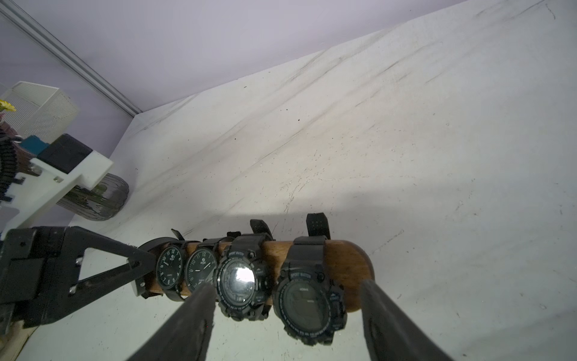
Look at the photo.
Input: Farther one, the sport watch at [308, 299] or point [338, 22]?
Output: Point [338, 22] sits farther back.
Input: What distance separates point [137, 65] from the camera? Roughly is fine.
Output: Depth: 59 centimeters.
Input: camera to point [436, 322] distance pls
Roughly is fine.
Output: The camera is 18 centimeters from point [436, 322].
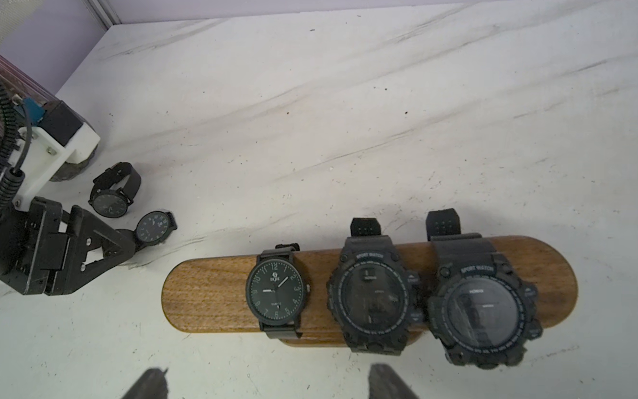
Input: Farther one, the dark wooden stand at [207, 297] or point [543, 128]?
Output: Point [543, 128] sits farther back.
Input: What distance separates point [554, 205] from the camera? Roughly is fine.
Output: Depth: 31 centimeters.
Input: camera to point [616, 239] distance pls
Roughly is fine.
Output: The camera is 29 centimeters from point [616, 239].
